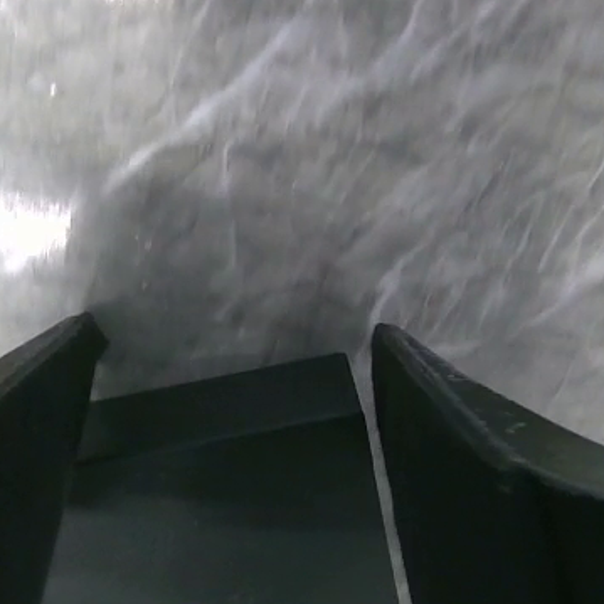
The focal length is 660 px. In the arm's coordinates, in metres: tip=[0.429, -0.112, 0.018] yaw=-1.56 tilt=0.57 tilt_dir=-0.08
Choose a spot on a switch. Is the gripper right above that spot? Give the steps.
Switch: pixel (227, 488)
Where the gripper would land: (230, 328)
Offset right in the image ≈ -0.001 m
Offset up in the image ≈ -0.028 m
Image right, in the arm's axes = (cos(yaw), sin(yaw)) = (cos(-1.56), sin(-1.56)) = (0.011, -1.000)
Image up, in the arm's axes = (-sin(yaw), cos(yaw)) = (1.000, 0.011)
Move = offset right * image right + offset up * image up = -0.001 * (0.011, -1.000) + (-0.028) * (1.000, 0.011) = (-0.028, 0.001) m
Goal = tip + move = (0.429, -0.112) + (-0.028, 0.001) = (0.401, -0.111) m
Length of the move = sqrt((-0.028)^2 + 0.001^2) = 0.028 m
Lined up (within 0.02 m)? 0.028 >= 0.02, so no
